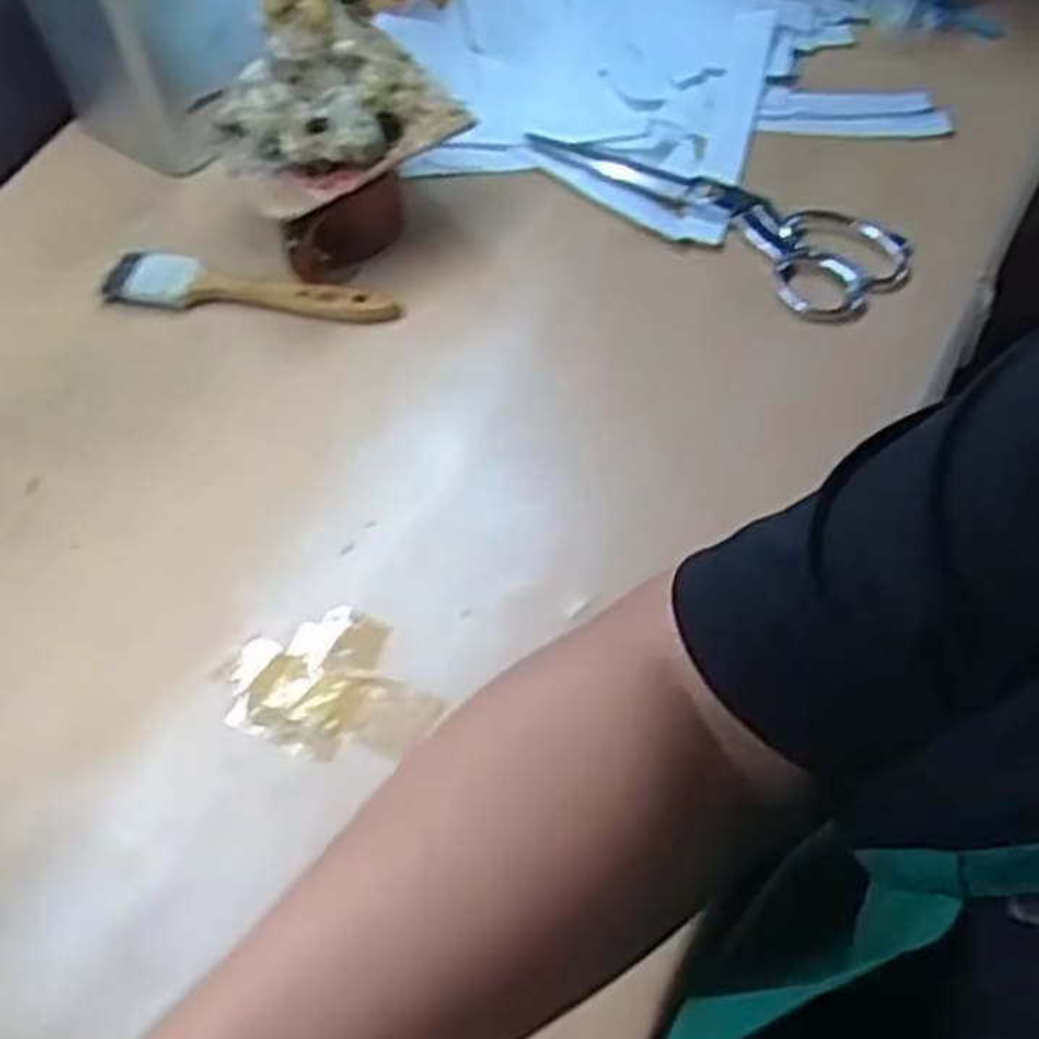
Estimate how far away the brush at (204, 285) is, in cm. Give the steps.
Opposite edges: (106, 274), (403, 310)
Physical size across the line of sight ~ 17.3 cm
Size in pixels = sqrt((403 - 106)**2 + (310 - 274)**2) = 299 px
Focal length ~ 1100 px
Distance = focal length * physical size / size in pixels = 1100 * 17.3 / 299 = 63.6 cm
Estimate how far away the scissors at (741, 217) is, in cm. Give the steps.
Opposite edges: (527, 143), (912, 249)
Physical size across the line of sight ~ 23.7 cm
Size in pixels = sqrt((912 - 527)**2 + (249 - 143)**2) = 399 px
Distance = focal length * physical size / size in pixels = 1100 * 23.7 / 399 = 65.3 cm
